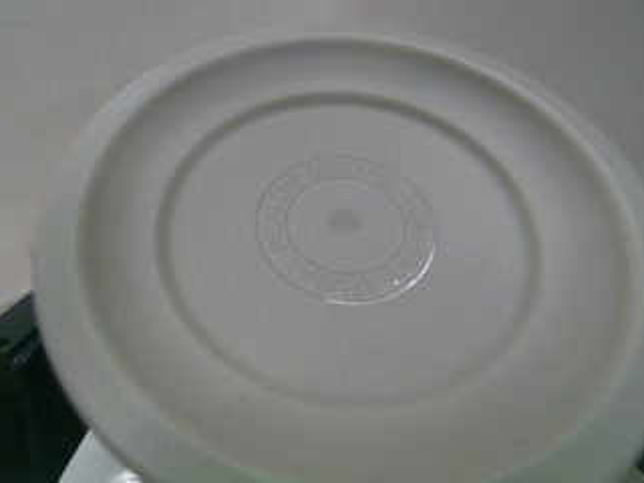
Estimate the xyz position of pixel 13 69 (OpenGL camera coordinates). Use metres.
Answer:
(-0.074, 0.041, -0.099)

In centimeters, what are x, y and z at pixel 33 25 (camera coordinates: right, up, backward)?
(-6.7, 5.1, -9.6)

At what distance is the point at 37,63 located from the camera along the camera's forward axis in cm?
10.1

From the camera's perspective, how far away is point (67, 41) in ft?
0.337

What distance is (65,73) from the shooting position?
4.19 inches

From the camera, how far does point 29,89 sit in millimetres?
104

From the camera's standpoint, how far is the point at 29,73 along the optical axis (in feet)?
0.334

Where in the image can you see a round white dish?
[353, 262]

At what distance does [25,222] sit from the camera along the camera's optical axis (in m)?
0.122

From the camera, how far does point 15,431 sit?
2.19 inches

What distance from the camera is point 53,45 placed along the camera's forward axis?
0.101 meters
